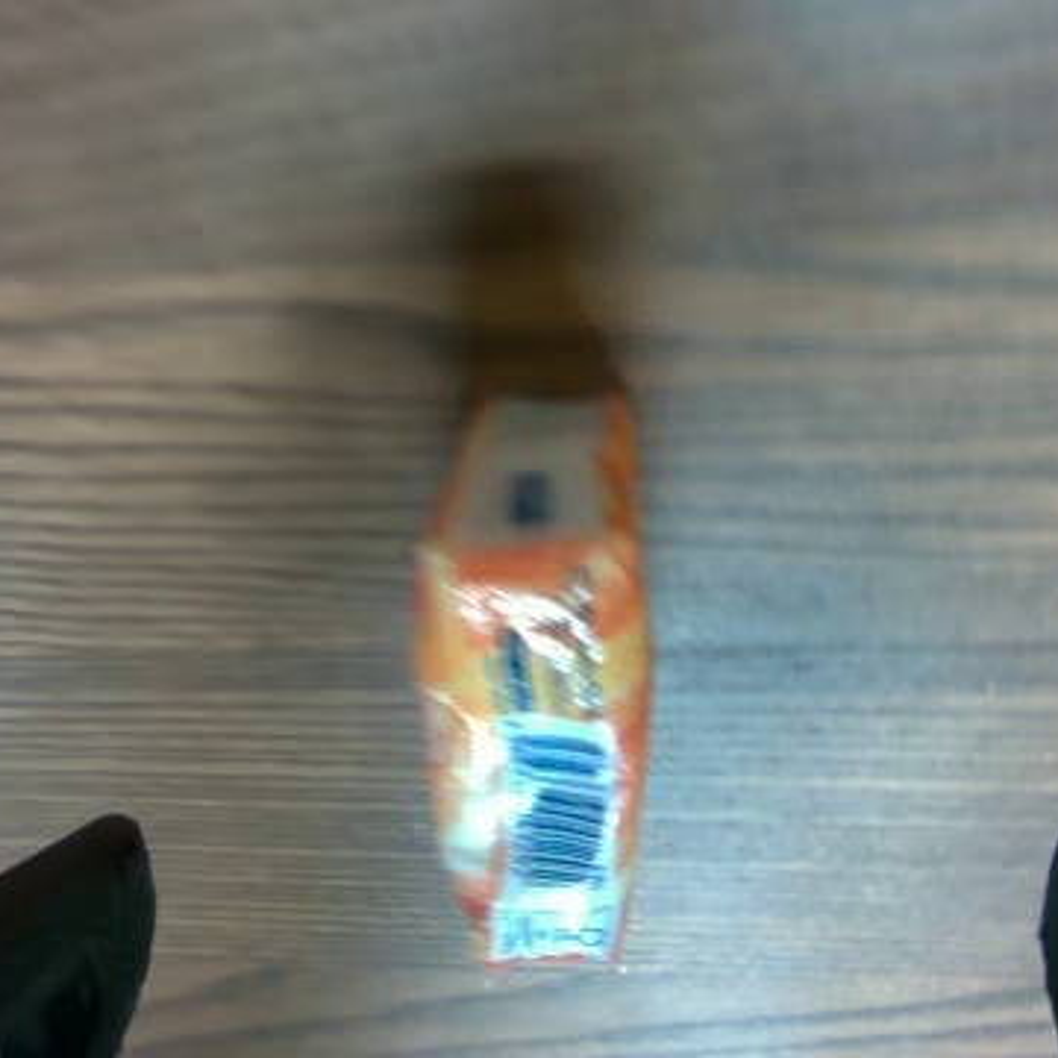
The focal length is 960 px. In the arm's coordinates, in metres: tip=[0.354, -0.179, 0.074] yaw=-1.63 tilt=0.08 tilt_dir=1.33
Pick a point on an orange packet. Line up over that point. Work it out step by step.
Orange packet: at (530, 577)
Where the gripper would land: (592, 714)
Gap right in the picture ≈ -0.008 m
Gap up in the picture ≈ 0.018 m
Picture right, in the arm's axes = (cos(yaw), sin(yaw)) = (cos(-1.63), sin(-1.63)) = (-0.059, -0.998)
Picture up, in the arm's axes = (-sin(yaw), cos(yaw)) = (0.998, -0.059)
Move = gap right · picture right + gap up · picture up = -0.008 · (-0.059, -0.998) + 0.018 · (0.998, -0.059) = (0.018, 0.007) m
New position = tip + move = (0.354, -0.179) + (0.018, 0.007) = (0.372, -0.172) m
Length of the move = √(0.018² + 0.007²) = 0.019 m
Lined up already (within 0.02 m)? 0.019 < 0.02, so yes
